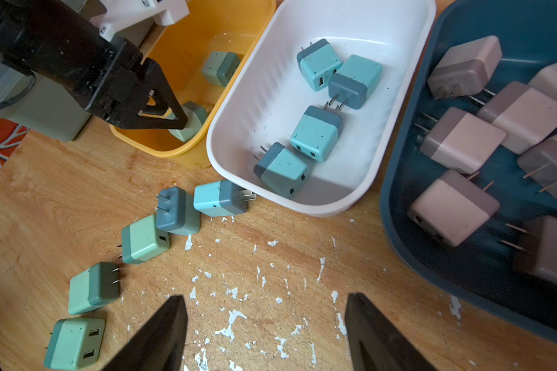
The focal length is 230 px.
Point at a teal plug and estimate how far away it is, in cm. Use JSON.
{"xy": [77, 333], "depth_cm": 23.8}
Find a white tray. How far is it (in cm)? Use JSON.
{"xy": [373, 17], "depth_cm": 27.0}
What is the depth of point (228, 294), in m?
0.234
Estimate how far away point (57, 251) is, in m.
0.327
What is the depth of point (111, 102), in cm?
20.2
